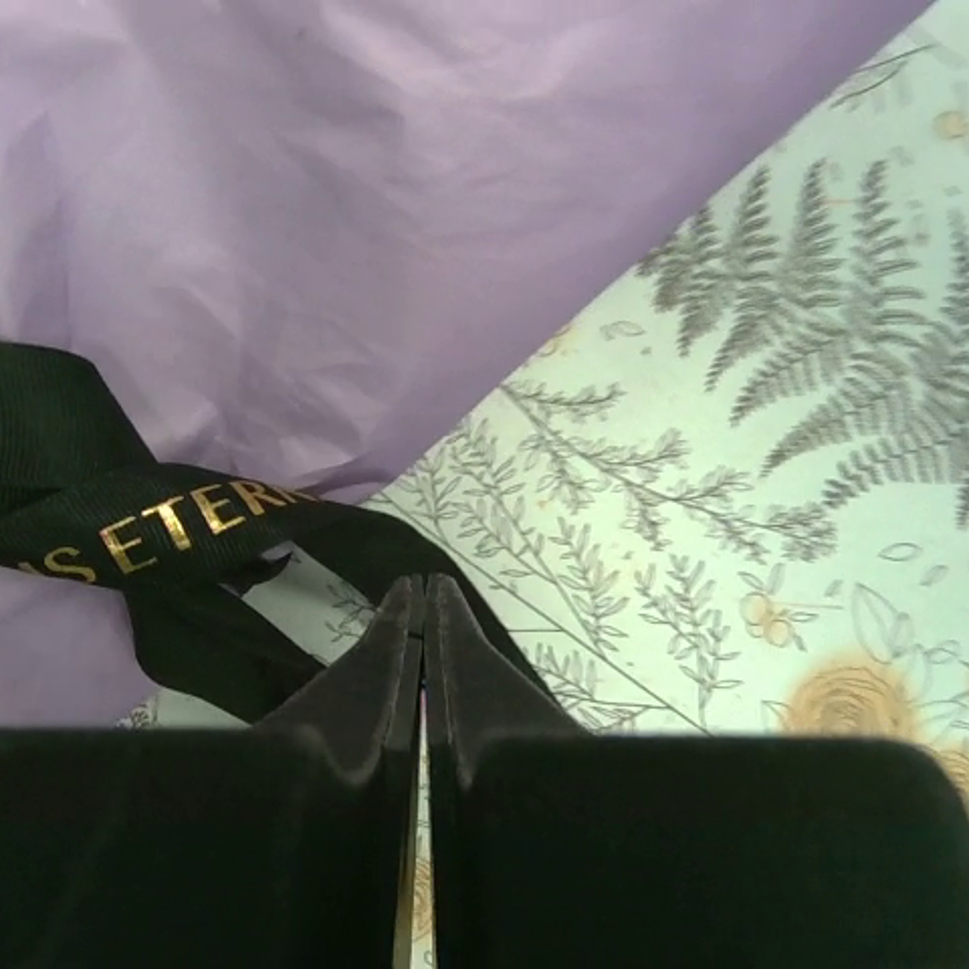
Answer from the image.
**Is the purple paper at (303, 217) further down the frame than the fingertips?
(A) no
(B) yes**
(A) no

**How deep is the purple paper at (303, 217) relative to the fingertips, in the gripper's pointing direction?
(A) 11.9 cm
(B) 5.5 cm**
(B) 5.5 cm

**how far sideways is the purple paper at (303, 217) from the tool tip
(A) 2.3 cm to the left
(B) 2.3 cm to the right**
(A) 2.3 cm to the left

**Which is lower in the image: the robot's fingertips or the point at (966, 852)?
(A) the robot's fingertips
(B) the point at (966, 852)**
(B) the point at (966, 852)

